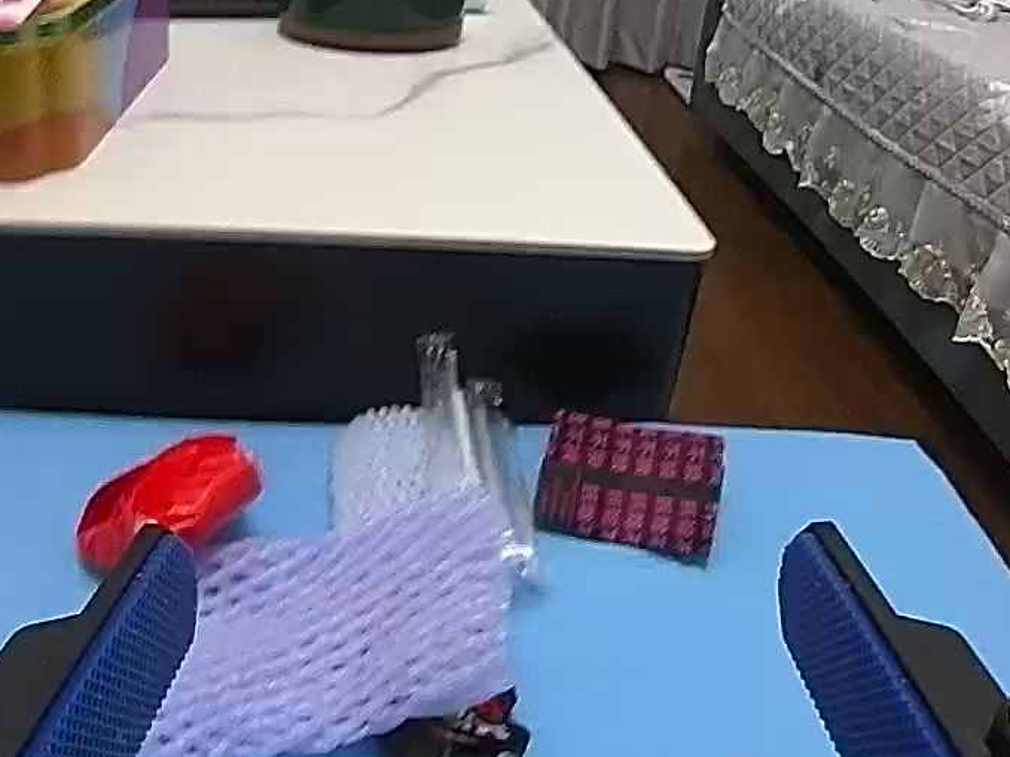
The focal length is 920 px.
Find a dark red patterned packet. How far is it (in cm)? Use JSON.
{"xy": [634, 485], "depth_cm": 37.2}
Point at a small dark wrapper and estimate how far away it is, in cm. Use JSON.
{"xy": [470, 738], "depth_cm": 25.6}
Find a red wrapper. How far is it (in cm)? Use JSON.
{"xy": [173, 493], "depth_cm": 30.6}
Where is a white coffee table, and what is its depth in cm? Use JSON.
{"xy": [344, 158], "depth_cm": 44.2}
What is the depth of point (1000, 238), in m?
0.861
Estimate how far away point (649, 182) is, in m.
0.459
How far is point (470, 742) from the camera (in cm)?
25.5
